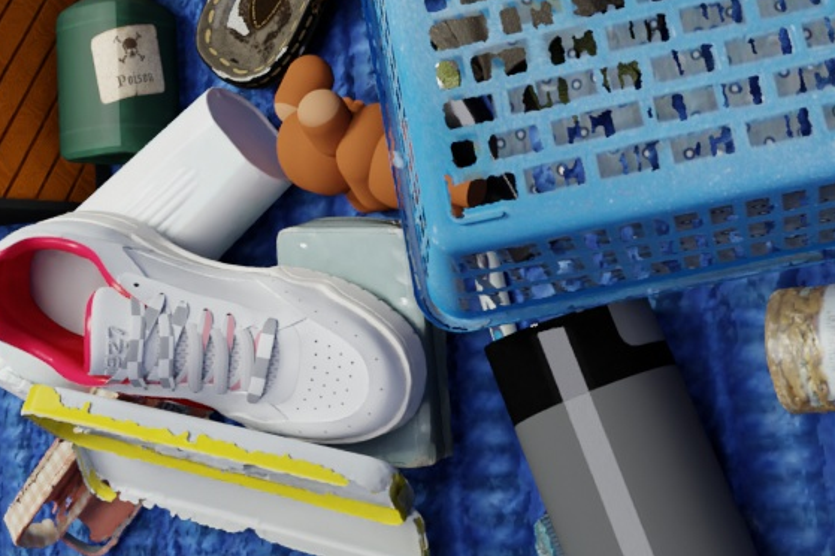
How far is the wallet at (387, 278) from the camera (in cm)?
73.5
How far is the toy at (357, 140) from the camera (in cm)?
72.2
